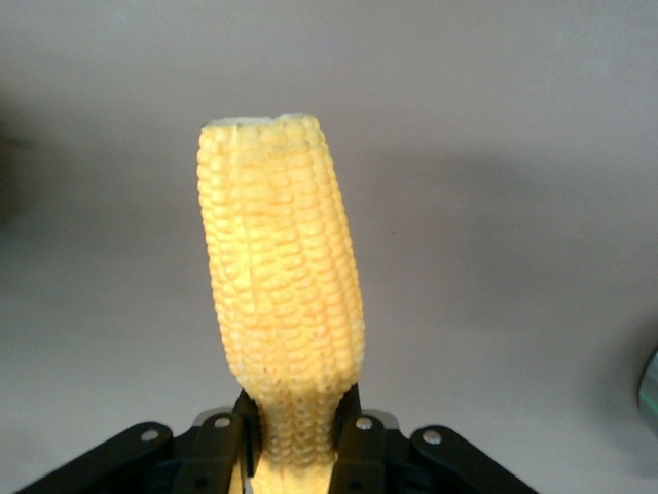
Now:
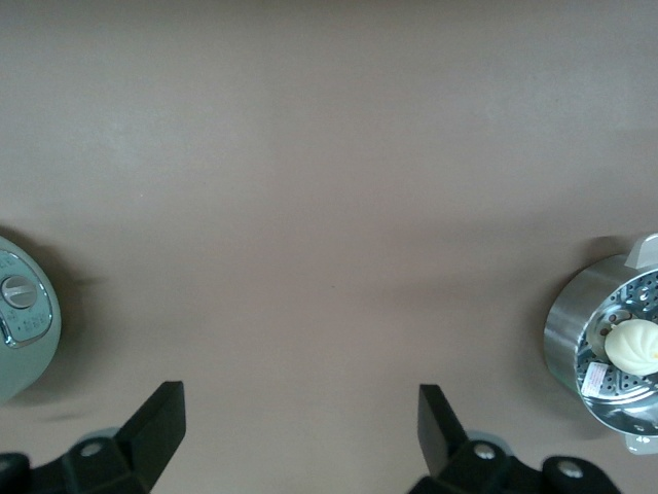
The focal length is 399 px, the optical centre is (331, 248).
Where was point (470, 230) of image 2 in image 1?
[623, 194]
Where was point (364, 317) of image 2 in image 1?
[423, 282]
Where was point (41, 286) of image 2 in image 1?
out of view
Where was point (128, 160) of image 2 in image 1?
out of view
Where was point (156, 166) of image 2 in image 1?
out of view
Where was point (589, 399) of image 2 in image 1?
out of view
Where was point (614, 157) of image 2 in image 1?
out of view
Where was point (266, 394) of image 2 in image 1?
hidden
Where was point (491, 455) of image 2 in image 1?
on the gripper
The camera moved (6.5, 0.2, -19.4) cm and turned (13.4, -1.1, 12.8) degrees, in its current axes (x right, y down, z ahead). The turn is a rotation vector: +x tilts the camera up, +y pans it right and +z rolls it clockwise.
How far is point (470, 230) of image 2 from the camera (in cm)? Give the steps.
In image 1: (623, 194)
Lens distortion: small
Corrected for the turn = (623, 194) rotated by (-13.4, 1.1, -12.8) degrees = (619, 223)
Shift in x = 619 - 470 = 149 px
Pixels from centre = 619 - 331 = 288 px
Depth = (focal length * move right - pixels from centre * move ahead) / shift = (399 * 6.5 - 288 * (-19.4)) / 149 = (2593.5 - (-5587.2)) / 149 = 8180.7 / 149 = 54.9 cm
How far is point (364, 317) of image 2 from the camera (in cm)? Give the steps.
In image 1: (423, 282)
Lens distortion: small
Corrected for the turn = (423, 282) rotated by (-13.4, 1.1, -12.8) degrees = (451, 356)
Shift in x = 451 - 364 = 87 px
Pixels from centre = 451 - 331 = 120 px
Depth = (focal length * move right - pixels from centre * move ahead) / shift = (399 * 6.5 - 120 * (-19.4)) / 87 = (2593.5 - (-2328)) / 87 = 4921.5 / 87 = 56.6 cm
